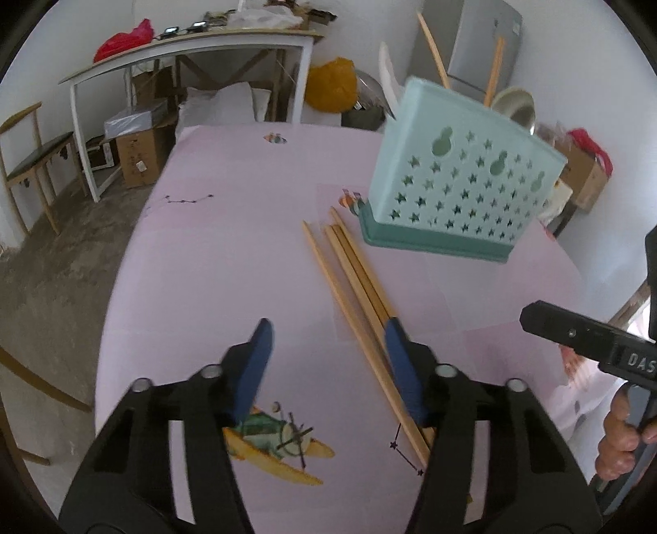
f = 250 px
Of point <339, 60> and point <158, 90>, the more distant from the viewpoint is point <339, 60>.
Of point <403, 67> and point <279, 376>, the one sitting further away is point <403, 67>.
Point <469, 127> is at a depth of 14.1 centimeters.
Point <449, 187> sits 18.0 centimeters from the camera.
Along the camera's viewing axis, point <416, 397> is 6.8 centimeters out.
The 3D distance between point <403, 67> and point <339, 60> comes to 62.7 centimeters.
